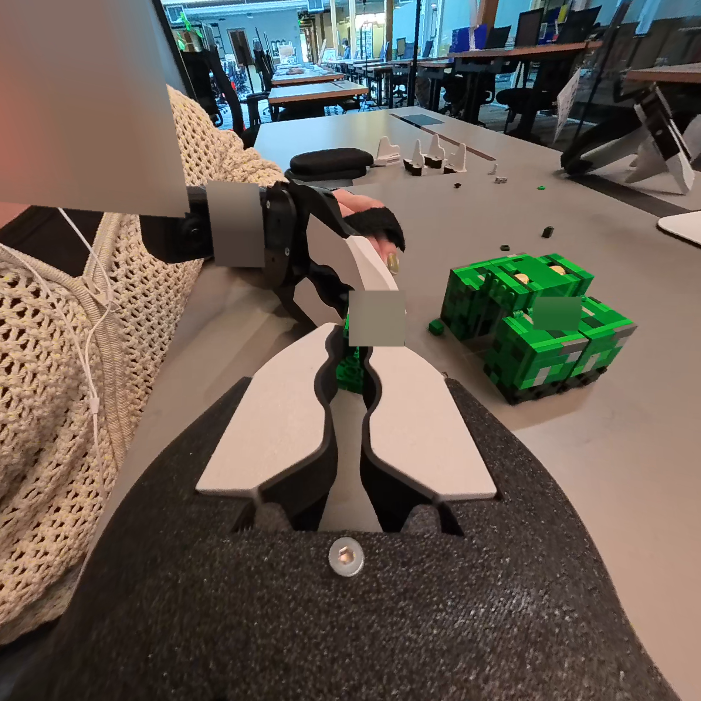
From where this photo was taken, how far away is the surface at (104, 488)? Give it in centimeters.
21.7 cm.

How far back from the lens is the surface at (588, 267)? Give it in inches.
12.0 in.

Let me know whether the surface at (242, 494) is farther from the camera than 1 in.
Yes.

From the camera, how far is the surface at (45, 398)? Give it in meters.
0.175 m.

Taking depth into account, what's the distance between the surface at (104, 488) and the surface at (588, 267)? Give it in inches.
18.5 in.

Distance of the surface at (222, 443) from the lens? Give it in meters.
0.073 m.

